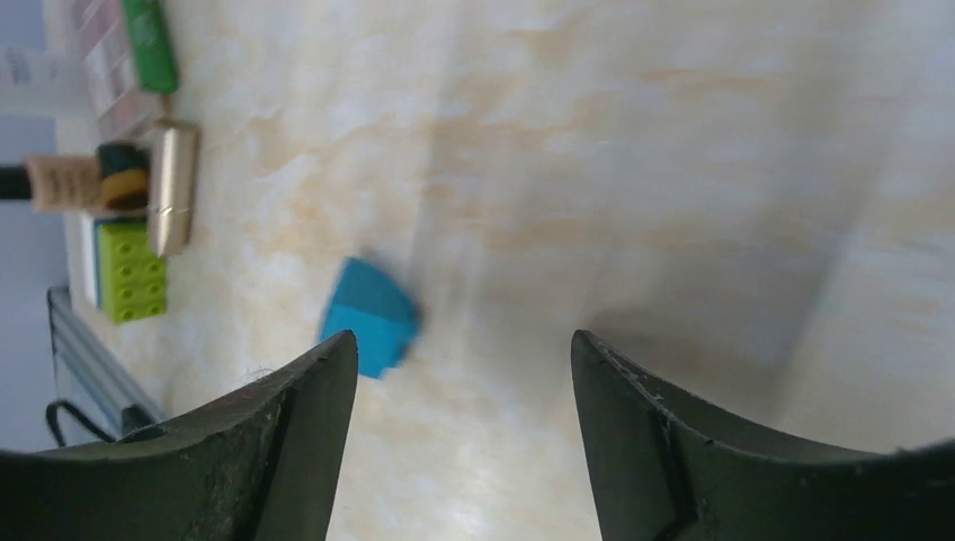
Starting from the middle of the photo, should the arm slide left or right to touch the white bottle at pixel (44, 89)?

left

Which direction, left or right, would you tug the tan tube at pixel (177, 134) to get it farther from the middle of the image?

left

